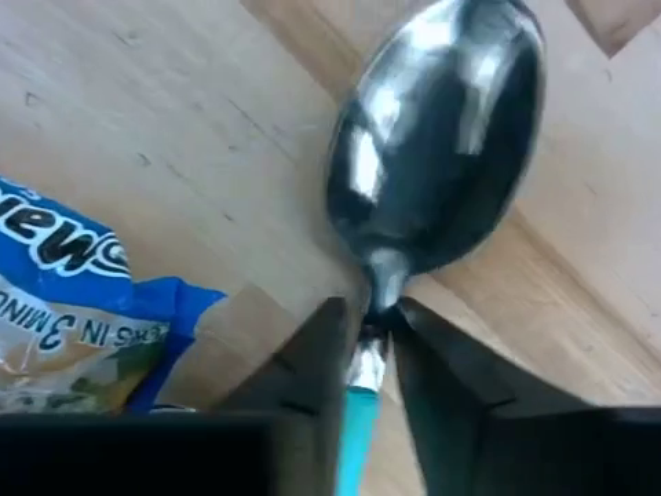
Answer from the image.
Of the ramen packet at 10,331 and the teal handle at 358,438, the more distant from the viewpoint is the teal handle.
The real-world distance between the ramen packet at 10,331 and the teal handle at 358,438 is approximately 7cm.
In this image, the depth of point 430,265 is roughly 9cm.
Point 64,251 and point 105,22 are 5cm apart.
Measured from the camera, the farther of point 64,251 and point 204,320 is point 204,320.
